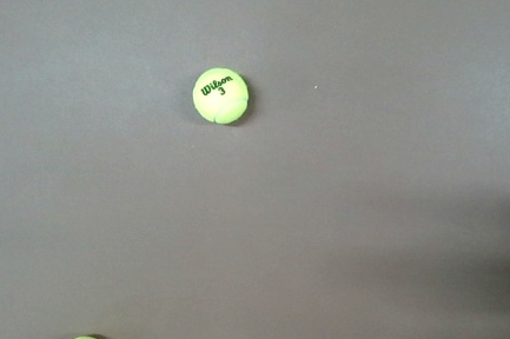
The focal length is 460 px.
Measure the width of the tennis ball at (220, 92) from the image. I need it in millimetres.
Around 66 millimetres.
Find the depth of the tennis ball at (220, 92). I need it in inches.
Around 21.8 inches.
